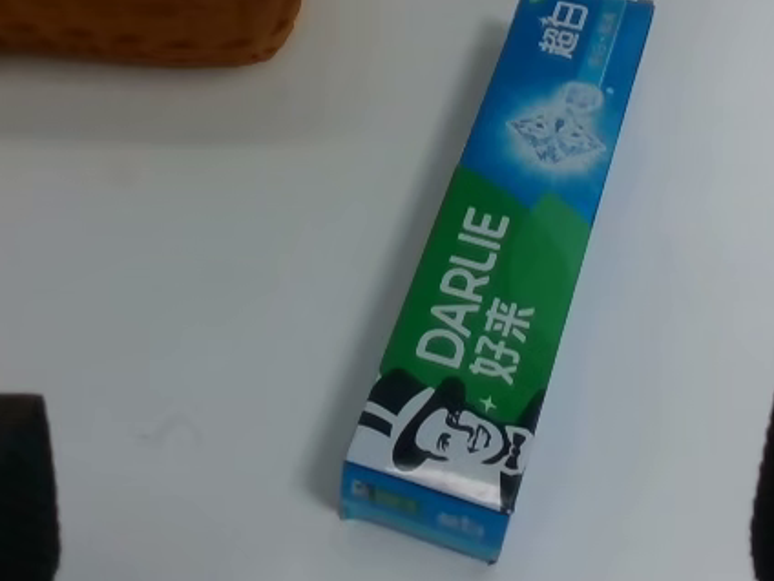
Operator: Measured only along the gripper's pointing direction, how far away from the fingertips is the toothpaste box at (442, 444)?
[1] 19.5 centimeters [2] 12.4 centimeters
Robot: 1
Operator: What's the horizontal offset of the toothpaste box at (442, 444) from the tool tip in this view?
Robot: Right 1.6 centimeters.
